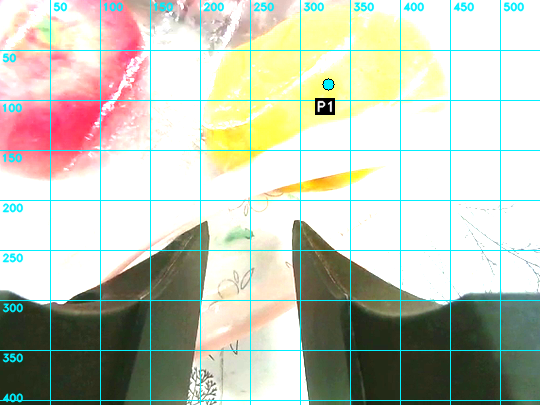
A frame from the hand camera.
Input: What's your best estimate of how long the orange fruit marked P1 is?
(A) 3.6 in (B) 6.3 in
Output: (A)
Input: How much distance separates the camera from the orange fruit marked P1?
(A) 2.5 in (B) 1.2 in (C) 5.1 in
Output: (C)
